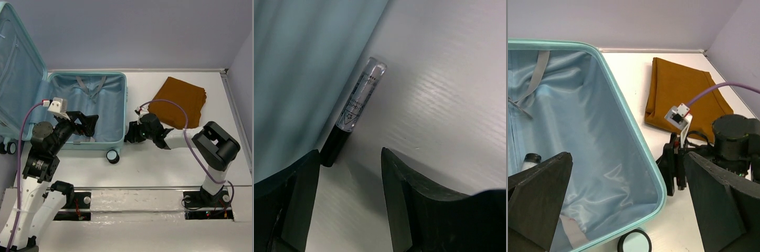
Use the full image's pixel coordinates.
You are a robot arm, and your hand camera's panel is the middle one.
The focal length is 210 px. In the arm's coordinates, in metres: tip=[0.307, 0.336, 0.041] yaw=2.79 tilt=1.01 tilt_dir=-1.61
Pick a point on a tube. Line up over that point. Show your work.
Tube: at (354, 113)
Spot straight below the gripper: (359, 153)
Offset right in the image ≈ 0.000 m
Offset up in the image ≈ 0.031 m
Image right, in the arm's axes = (cos(yaw), sin(yaw)) = (cos(2.79), sin(2.79)) = (-0.939, 0.344)
Image up, in the arm's axes = (-sin(yaw), cos(yaw)) = (-0.344, -0.939)
Move = offset right × image right + offset up × image up = 0.000 × (-0.939, 0.344) + 0.031 × (-0.344, -0.939) = (-0.011, -0.029) m
Target = tip + move = (0.307, 0.336) + (-0.011, -0.029) = (0.296, 0.307) m
Distance to move = √((-0.011)² + (-0.029)²) = 0.031 m
Lined up to begin with (within 0.02 m)? 0.031 ≥ 0.02, so no
